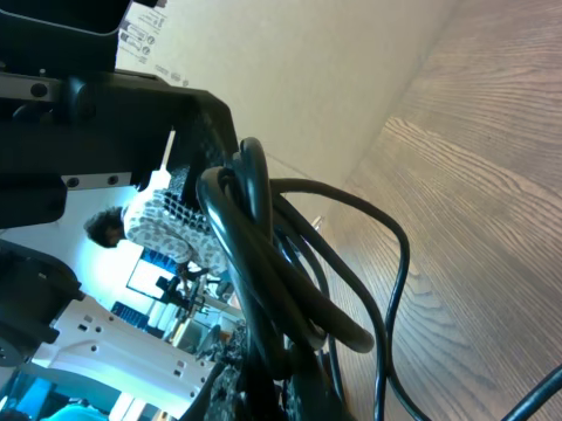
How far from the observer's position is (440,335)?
16.05 inches

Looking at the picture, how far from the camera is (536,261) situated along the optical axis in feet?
1.122

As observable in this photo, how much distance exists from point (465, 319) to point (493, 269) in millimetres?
58

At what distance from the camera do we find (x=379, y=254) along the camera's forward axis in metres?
0.615

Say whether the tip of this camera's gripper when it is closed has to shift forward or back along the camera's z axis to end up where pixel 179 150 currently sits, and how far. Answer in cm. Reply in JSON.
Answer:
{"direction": "forward", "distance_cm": 9.8}

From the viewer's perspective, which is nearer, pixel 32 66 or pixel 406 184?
pixel 32 66

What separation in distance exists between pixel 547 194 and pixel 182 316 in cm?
270.5

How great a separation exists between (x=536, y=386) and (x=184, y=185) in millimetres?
304

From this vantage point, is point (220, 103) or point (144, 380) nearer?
point (220, 103)

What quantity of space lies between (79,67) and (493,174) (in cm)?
44.6

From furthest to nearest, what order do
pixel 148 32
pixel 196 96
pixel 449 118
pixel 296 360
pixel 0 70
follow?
pixel 148 32 > pixel 449 118 > pixel 196 96 > pixel 0 70 > pixel 296 360

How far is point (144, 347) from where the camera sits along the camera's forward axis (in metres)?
0.391

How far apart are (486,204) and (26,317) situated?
49.0 cm

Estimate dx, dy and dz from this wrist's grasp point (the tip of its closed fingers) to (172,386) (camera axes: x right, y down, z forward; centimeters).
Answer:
(-11.1, 14.6, 29.4)

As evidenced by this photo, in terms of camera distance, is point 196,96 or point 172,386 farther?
point 172,386

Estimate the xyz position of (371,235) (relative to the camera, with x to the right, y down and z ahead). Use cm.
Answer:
(16.1, 4.4, 67.5)

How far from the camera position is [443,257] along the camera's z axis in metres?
0.465

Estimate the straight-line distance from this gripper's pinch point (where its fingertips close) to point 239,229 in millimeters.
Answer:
35

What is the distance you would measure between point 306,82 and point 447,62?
29.5cm

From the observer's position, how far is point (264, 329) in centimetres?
7.6

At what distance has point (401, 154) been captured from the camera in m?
0.716

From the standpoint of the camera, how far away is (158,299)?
2813 mm

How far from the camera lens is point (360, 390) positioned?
1.615 ft

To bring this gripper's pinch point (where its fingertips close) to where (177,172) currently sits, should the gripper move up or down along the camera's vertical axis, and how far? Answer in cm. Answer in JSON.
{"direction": "up", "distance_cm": 5.4}

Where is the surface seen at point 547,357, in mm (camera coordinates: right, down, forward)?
(207, 114, 294)

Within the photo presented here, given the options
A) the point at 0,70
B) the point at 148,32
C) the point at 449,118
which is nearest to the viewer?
the point at 0,70

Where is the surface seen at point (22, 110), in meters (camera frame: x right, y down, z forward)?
(-0.101, -0.039, 0.148)
